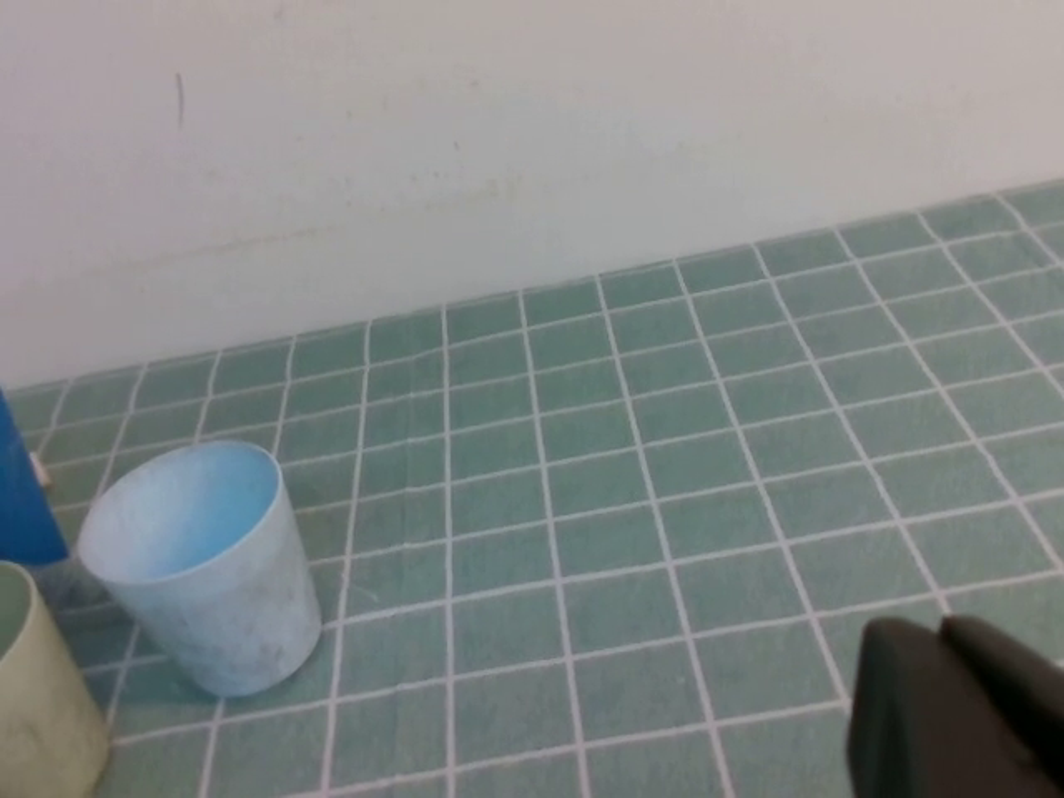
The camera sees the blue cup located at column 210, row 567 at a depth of 34.9 centimeters.
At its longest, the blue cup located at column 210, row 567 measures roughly 10.0 centimeters.
